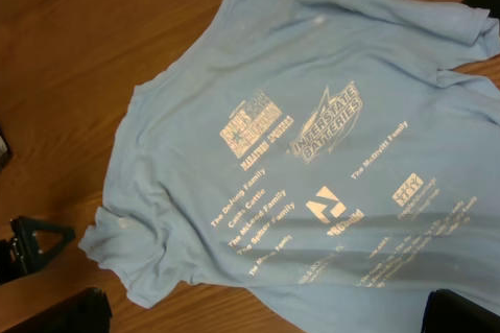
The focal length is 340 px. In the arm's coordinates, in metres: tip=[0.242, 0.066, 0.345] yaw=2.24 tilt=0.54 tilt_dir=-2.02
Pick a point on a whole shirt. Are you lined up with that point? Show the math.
Whole shirt: at (353, 173)
Going straight down, the gripper lands at: (337, 223)
Gap right in the image ≈ 0.020 m
Gap up in the image ≈ 0.064 m
Image right, in the arm's axes = (cos(yaw), sin(yaw)) = (cos(2.24), sin(2.24)) = (-0.620, 0.784)
Image up, in the arm's axes = (-sin(yaw), cos(yaw)) = (-0.784, -0.620)
Move = gap right × image right + gap up × image up = 0.020 × (-0.620, 0.784) + 0.064 × (-0.784, -0.620) = (-0.063, -0.024) m
New position = tip + move = (0.242, 0.066) + (-0.063, -0.024) = (0.179, 0.042) m
Distance to move = √((-0.063)² + (-0.024)²) = 0.067 m
Lined up (within 0.02 m)? 0.067 ≥ 0.02, so no
